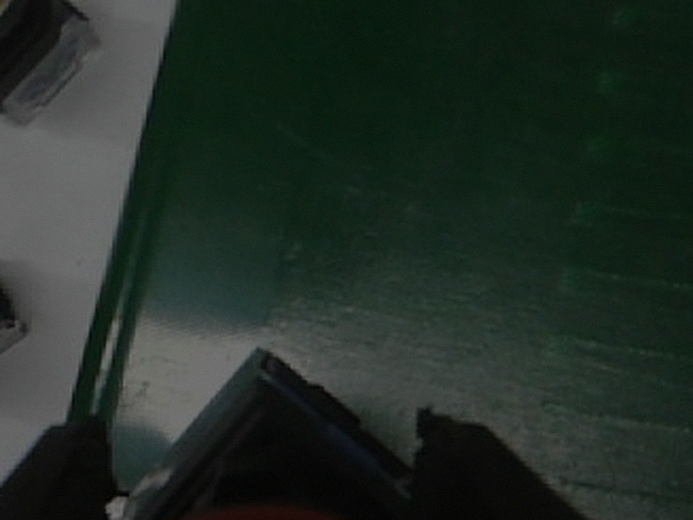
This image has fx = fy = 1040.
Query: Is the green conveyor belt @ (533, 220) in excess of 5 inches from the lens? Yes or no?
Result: yes
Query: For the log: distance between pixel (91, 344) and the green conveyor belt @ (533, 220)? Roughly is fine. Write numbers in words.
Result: four inches
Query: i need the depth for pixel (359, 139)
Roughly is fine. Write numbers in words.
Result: nine inches
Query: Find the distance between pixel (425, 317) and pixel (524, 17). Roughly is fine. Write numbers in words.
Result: three inches
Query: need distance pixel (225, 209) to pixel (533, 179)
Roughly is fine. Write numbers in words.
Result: three inches
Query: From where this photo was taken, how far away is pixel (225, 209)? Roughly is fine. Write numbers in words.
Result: nine inches
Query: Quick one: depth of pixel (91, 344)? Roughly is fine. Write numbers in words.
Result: nine inches
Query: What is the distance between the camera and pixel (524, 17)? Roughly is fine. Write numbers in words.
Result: nine inches
